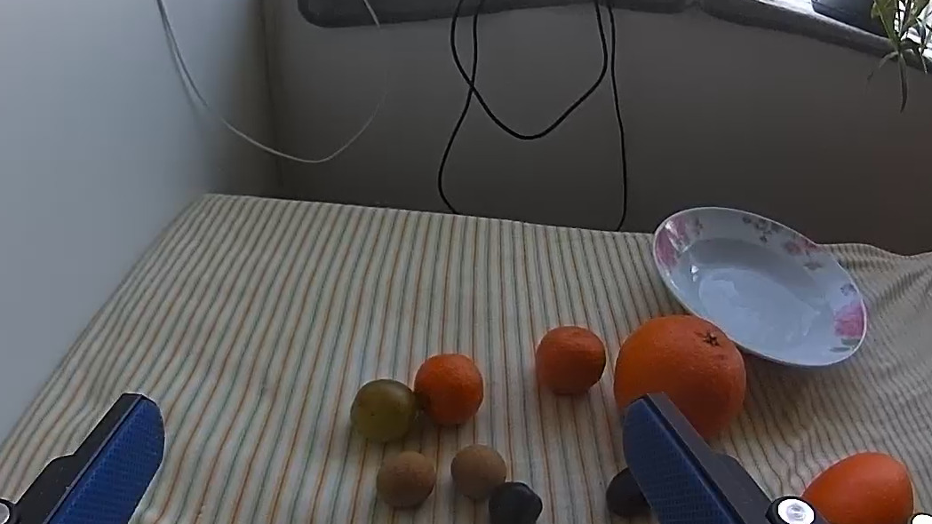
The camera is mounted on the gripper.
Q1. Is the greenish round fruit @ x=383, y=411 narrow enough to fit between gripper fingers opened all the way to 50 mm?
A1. yes

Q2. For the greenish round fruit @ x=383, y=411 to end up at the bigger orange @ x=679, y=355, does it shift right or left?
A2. right

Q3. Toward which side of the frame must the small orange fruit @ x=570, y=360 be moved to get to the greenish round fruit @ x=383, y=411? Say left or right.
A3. left

